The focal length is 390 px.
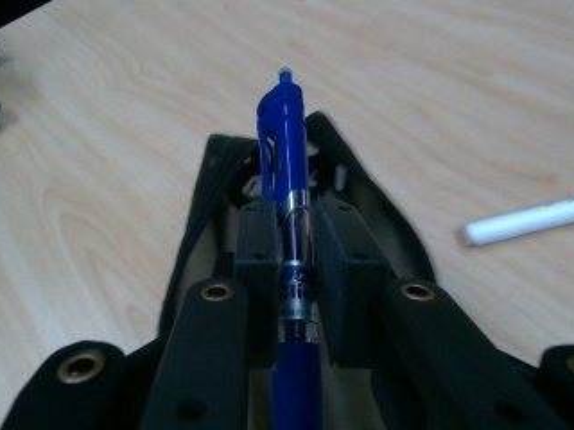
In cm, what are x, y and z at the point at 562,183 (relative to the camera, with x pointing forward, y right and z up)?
(23.3, 15.6, 1.8)

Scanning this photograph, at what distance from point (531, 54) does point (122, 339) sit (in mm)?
333

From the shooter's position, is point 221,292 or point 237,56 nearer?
point 221,292

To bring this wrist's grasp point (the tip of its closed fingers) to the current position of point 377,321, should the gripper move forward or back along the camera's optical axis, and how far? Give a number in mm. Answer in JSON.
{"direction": "back", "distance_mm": 36}

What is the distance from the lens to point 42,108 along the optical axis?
1.014ft

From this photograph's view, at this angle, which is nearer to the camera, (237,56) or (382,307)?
(382,307)

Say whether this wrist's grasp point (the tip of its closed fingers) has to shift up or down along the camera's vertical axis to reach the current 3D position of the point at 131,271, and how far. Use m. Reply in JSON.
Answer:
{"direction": "down", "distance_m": 0.027}

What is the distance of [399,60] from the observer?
0.992ft

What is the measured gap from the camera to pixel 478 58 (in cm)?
29.7

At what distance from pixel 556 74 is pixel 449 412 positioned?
0.31m

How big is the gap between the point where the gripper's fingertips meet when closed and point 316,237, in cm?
1.5

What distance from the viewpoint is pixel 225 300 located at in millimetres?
69

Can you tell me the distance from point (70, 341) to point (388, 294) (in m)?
0.20

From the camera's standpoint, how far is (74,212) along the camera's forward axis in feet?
0.81

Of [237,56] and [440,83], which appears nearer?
[440,83]

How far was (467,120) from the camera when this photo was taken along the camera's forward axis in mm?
265

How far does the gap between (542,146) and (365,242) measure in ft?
0.73

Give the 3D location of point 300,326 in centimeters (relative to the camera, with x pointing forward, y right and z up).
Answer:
(9.3, 0.3, -2.7)

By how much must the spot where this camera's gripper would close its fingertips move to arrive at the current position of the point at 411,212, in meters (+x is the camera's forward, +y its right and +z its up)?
(0.117, 0.071, 0.008)

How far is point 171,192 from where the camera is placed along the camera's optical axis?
9.87 inches

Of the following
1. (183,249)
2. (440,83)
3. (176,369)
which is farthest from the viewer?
(440,83)

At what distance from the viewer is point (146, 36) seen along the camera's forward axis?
351 mm

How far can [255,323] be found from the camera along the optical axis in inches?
3.03

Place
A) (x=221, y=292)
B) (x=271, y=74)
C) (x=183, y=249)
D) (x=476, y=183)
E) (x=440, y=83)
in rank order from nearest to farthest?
1. (x=221, y=292)
2. (x=183, y=249)
3. (x=476, y=183)
4. (x=440, y=83)
5. (x=271, y=74)

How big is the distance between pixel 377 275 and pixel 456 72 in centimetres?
26.4

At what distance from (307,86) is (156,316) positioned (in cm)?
19.5

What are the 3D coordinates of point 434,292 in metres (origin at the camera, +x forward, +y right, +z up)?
(0.074, 0.027, -0.014)
